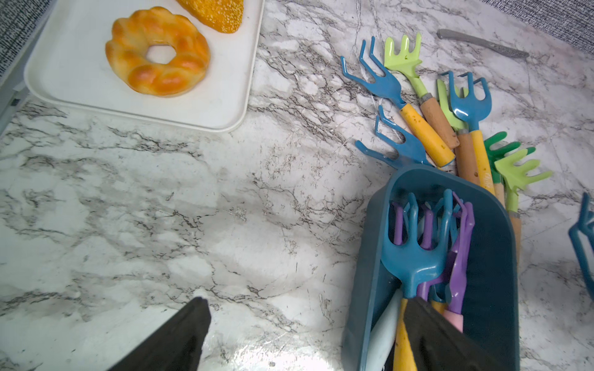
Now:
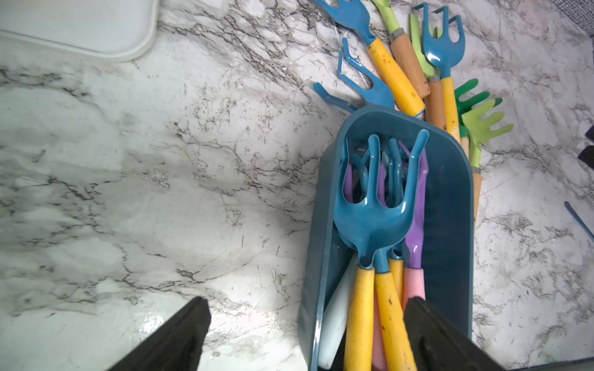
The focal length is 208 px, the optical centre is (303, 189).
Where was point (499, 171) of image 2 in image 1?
[544, 216]
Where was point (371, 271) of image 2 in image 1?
hidden
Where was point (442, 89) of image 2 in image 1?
[471, 140]
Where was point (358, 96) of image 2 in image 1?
[392, 149]
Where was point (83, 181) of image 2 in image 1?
[193, 214]
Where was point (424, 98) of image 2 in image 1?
[454, 149]
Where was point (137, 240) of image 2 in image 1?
[222, 260]
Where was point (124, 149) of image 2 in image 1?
[219, 192]
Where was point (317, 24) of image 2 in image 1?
[358, 95]
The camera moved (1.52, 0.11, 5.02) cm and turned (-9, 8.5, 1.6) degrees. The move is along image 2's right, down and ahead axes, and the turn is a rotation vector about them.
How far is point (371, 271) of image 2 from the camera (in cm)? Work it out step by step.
Match in image 1: hidden, so can't triangulate
Depth ≈ 18.2 cm
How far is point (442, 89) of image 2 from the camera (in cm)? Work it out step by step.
Match in image 1: (471, 140)
Lens distortion: small, but non-square pixels can throw off triangulation
Depth ≈ 27.5 cm
